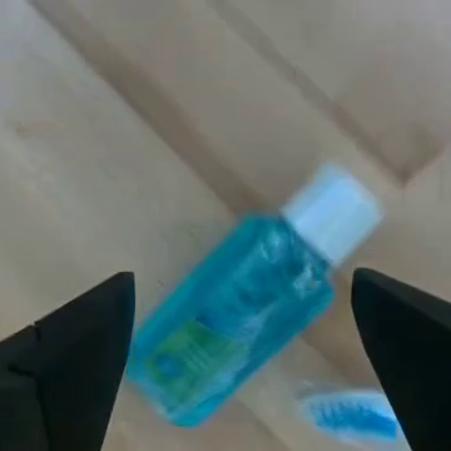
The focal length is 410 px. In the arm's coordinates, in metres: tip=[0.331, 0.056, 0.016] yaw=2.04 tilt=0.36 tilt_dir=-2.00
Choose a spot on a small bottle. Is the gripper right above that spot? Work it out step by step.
Small bottle: pixel (256, 292)
Where the gripper would land: (259, 279)
Error right in the picture ≈ -0.001 m
Error up in the picture ≈ -0.004 m
Picture right, in the arm's axes = (cos(yaw), sin(yaw)) = (cos(2.04), sin(2.04)) = (-0.452, 0.892)
Picture up, in the arm's axes = (-sin(yaw), cos(yaw)) = (-0.892, -0.452)
Move = error right × picture right + error up × picture up = -0.001 × (-0.452, 0.892) + (-0.004) × (-0.892, -0.452) = (0.004, 0.001) m
Target = tip + move = (0.331, 0.056) + (0.004, 0.001) = (0.335, 0.057) m
Length of the move = √(0.004² + 0.001²) = 0.004 m
Lined up (within 0.02 m)? 0.004 < 0.02, so yes
